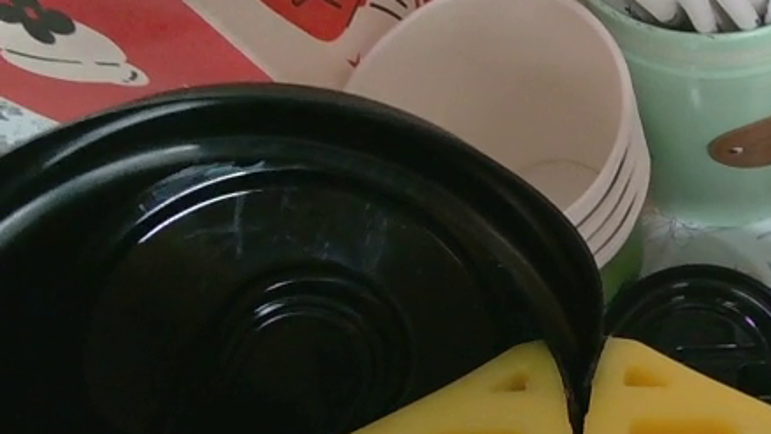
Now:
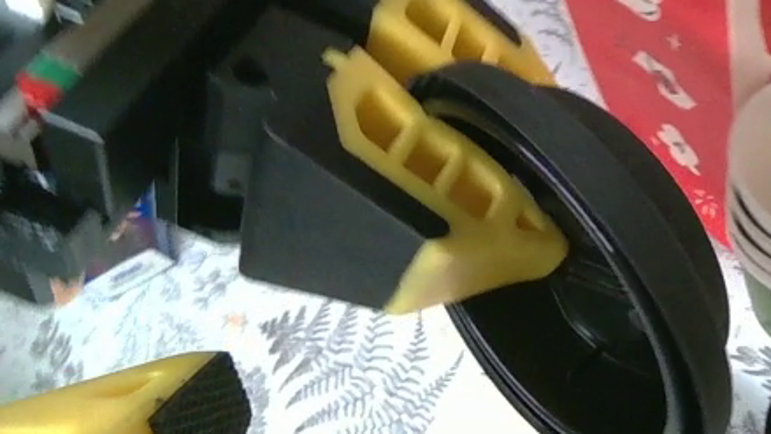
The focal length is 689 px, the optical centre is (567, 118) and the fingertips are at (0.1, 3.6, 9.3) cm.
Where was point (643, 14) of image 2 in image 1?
[128, 82]
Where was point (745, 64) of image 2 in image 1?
[299, 67]
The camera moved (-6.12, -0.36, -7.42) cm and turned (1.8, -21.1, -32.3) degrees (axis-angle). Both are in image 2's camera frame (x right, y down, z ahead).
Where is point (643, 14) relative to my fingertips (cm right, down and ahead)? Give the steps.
In image 1: (128, 82)
Lens distortion: small
With the camera's turn undone = (128, 82) rotated by (-1.8, 21.1, 32.3) degrees = (485, -28)
Disparity in x = 485 − 643 = -158 px
Pixels from centre = 485 − 567 = -82 px
Depth = (focal length × move right − pixels from centre × move ahead) / disparity = (689 × (-6.12) − (-82) × (-7.42)) / (-158) = (-4216.68 − 608.44) / (-158) = -4825.12 / (-158) = 30.5 cm
Right of the camera = (x − centre x) × depth / focal length = (643 − 567) × 30.5 / 689 = 3.4 cm
Down from the camera = (y − centre y) × depth / focal length = (14 − 118) × 30.5 / 689 = -4.6 cm
From the fingertips = (right, down, depth) − fingertips = (3.4, -4.6, 30.5) − (0.1, 3.6, 9.3) = (3.3, -8.2, 21.2) cm
Between the fingers? no
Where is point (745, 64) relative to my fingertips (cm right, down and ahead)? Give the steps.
In image 1: (299, 67)
Lens distortion: small
With the camera's turn undone = (299, 67) rotated by (-1.8, 21.1, 32.3) degrees = (611, 31)
Disparity in x = 611 − 745 = -134 px
Pixels from centre = 611 − 567 = 44 px
Depth = (focal length × move right − pixels from centre × move ahead) / disparity = (689 × (-6.12) − 44 × (-7.42)) / (-134) = (-4216.68 − (-326.48)) / (-134) = -3890.2 / (-134) = 29.0 cm
Right of the camera = (x − centre x) × depth / focal length = (745 − 567) × 29.0 / 689 = 7.5 cm
Down from the camera = (y − centre y) × depth / focal length = (64 − 118) × 29.0 / 689 = -2.3 cm
From the fingertips = (right, down, depth) − fingertips = (7.5, -2.3, 29.0) − (0.1, 3.6, 9.3) = (7.4, -5.9, 19.7) cm
Between the fingers? no
